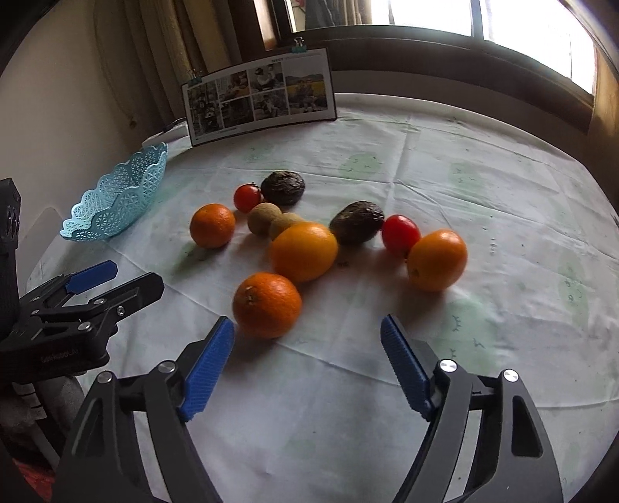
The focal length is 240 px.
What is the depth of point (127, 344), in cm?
14.2
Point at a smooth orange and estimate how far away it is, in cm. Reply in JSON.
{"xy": [304, 252], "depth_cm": 13.8}
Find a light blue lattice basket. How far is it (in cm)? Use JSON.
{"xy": [123, 194], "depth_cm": 20.0}
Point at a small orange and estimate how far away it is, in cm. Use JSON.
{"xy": [267, 303], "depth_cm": 11.8}
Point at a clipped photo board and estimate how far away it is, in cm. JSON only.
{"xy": [282, 89], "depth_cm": 34.4}
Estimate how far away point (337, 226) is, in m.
0.165
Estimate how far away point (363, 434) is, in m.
0.092
